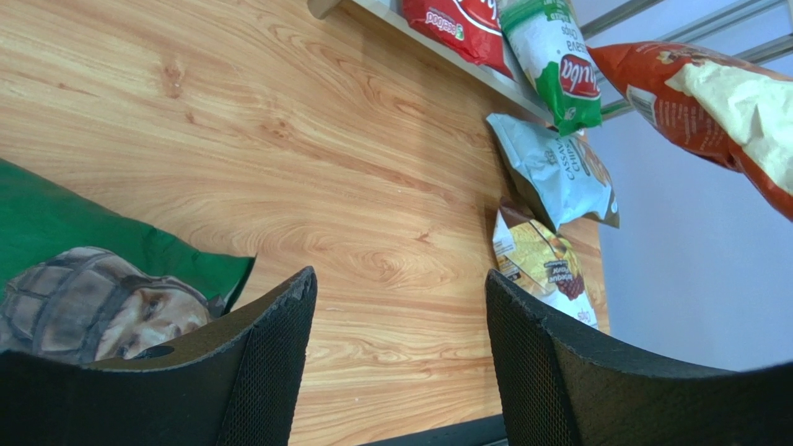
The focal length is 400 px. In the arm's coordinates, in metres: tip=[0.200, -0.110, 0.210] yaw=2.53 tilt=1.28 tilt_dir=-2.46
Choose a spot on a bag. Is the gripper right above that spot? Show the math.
Bag: pixel (714, 101)
Where the gripper would land: (215, 311)
Offset right in the picture ≈ 0.268 m
Offset up in the picture ≈ 0.166 m
Picture right, in the arm's axes = (cos(yaw), sin(yaw)) = (cos(2.53), sin(2.53)) = (-0.819, 0.574)
Picture up, in the arm's axes = (-sin(yaw), cos(yaw)) = (-0.574, -0.819)
Move = offset right × picture right + offset up × picture up = 0.268 × (-0.819, 0.574) + 0.166 × (-0.574, -0.819) = (-0.315, 0.018) m
New position = tip + move = (0.200, -0.110) + (-0.315, 0.018) = (-0.115, -0.092) m
Distance to move = √((-0.315)² + 0.018²) = 0.316 m
Lined up (within 0.02 m)? 0.316 ≥ 0.02, so no
